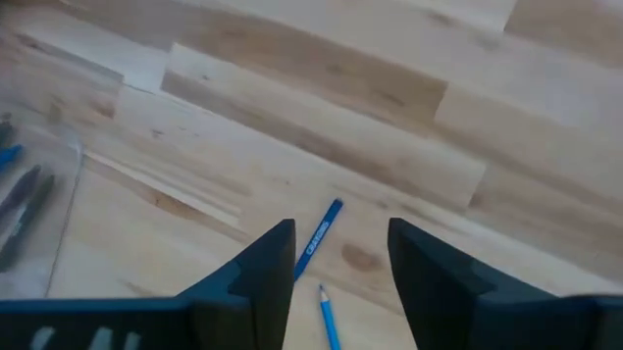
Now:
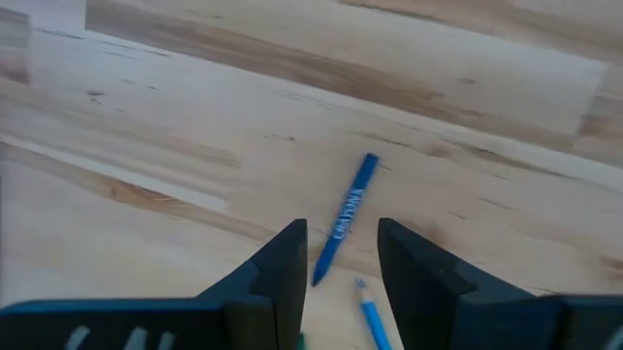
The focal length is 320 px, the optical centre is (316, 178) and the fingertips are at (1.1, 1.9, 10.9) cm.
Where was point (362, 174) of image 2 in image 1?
[331, 212]
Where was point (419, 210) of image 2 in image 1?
[365, 242]
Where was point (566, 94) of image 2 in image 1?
[463, 179]
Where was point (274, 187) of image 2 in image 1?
[271, 213]
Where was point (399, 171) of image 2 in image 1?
[355, 214]
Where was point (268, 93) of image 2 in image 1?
[277, 150]
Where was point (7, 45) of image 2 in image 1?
[104, 92]
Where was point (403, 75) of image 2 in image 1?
[365, 153]
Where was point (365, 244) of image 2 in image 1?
[326, 260]
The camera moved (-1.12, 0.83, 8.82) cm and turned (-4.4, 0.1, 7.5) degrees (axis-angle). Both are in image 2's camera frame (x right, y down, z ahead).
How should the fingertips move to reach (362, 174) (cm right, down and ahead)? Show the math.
Same point in image 1: (331, 212)
Lens distortion: small
With the camera's turn undone = (331, 212) rotated by (4.4, -0.1, -7.5) degrees = (333, 185)
Shift in x = 333 - 362 = -29 px
Pixels from centre = 333 - 316 = 17 px
Depth = (focal length * move right - pixels from centre * move ahead) / shift = (320 * (-1.12) - 17 * 8.82) / (-29) = (-358.4 - 149.94) / (-29) = -508.34 / (-29) = 17.5 cm
Right of the camera = (x - centre x) * depth / focal length = (362 - 316) * 17.5 / 320 = 2.5 cm
Down from the camera = (y - centre y) * depth / focal length = (174 - 178) * 17.5 / 320 = -0.2 cm
From the fingertips = (right, down, depth) - fingertips = (2.5, -0.2, 17.5) - (1.1, 1.9, 10.9) = (1.4, -2.1, 6.6) cm
Between the fingers? no
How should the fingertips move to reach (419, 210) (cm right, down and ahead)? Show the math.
Same point in image 1: (365, 242)
Lens distortion: small
With the camera's turn undone = (365, 242) rotated by (4.4, -0.1, -7.5) degrees = (370, 210)
Shift in x = 370 - 419 = -49 px
Pixels from centre = 370 - 316 = 54 px
Depth = (focal length * move right - pixels from centre * move ahead) / shift = (320 * (-1.12) - 54 * 8.82) / (-49) = (-358.4 - 476.28) / (-49) = -834.68 / (-49) = 17.0 cm
Right of the camera = (x - centre x) * depth / focal length = (419 - 316) * 17.0 / 320 = 5.5 cm
Down from the camera = (y - centre y) * depth / focal length = (210 - 178) * 17.0 / 320 = 1.7 cm
From the fingertips = (right, down, depth) - fingertips = (5.5, 1.7, 17.0) - (1.1, 1.9, 10.9) = (4.4, -0.2, 6.1) cm
Between the fingers? no
